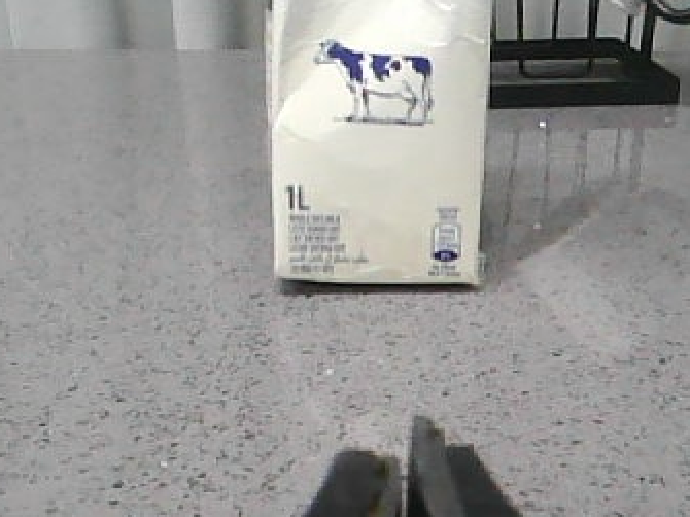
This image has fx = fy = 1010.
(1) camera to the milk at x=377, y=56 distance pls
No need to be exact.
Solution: 13 inches
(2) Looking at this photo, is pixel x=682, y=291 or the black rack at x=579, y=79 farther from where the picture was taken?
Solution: the black rack at x=579, y=79
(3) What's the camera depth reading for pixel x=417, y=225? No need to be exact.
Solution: 14 inches
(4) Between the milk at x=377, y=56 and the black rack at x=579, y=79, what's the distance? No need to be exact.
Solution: 13 inches
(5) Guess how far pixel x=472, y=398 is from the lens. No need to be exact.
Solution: 12 inches
